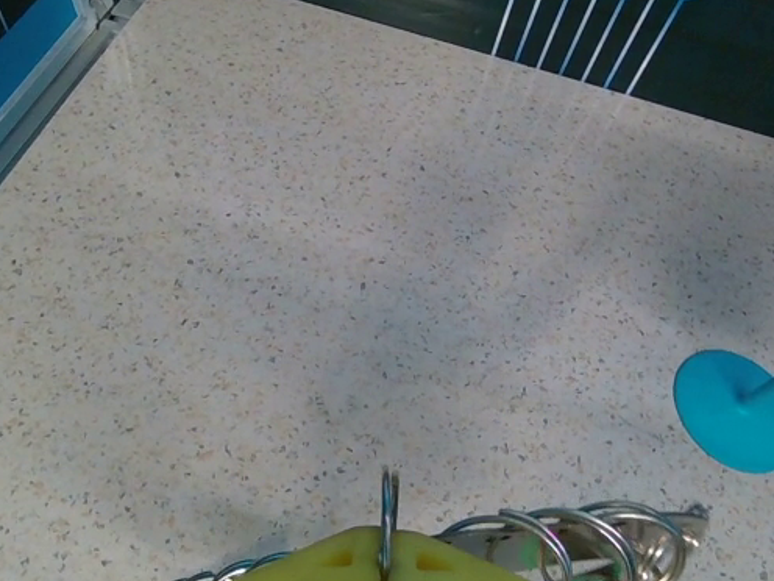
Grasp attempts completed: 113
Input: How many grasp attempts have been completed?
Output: A total of 113 grasp attempts have been completed.
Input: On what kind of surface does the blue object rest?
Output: A pale, speckled surface
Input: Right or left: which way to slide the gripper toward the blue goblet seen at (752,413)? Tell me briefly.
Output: I'd say right.
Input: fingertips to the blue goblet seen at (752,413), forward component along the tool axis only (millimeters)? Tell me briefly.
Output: Something like 224 millimetres.
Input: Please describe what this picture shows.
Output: The picture shows a pale, speckled surface with a round blue object with a stem at the right, yellow-green and coiled metal parts at the bottom, and thin light lines against a dark area at the top.
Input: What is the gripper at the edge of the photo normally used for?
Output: Grasping and holding objects
